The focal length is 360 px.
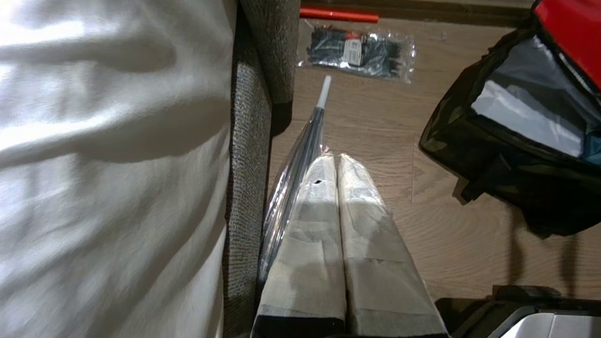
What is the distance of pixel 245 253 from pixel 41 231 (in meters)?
0.289

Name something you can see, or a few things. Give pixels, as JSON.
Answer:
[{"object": "folded clear umbrella", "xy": [301, 157]}]

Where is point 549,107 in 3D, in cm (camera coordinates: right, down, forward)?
(47.4, -11.7, 67.6)

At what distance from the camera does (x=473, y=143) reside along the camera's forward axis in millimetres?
560

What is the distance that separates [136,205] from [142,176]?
0.015 meters

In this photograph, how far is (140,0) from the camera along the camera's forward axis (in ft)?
0.554

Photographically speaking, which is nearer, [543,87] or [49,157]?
[49,157]

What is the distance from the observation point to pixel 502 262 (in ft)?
2.086

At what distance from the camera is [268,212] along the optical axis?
650 millimetres

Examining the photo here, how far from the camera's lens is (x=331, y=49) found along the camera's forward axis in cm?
73.2

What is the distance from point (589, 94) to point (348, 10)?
458mm

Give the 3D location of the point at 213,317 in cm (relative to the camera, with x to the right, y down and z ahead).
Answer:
(-6.9, 11.8, 27.6)

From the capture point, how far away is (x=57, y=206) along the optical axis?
0.416 feet

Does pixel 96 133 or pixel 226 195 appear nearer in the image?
pixel 96 133

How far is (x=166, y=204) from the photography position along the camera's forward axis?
0.195 meters

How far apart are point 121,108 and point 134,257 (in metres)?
0.069

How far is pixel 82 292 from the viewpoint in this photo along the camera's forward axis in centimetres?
13.5

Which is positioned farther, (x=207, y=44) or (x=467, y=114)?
(x=467, y=114)
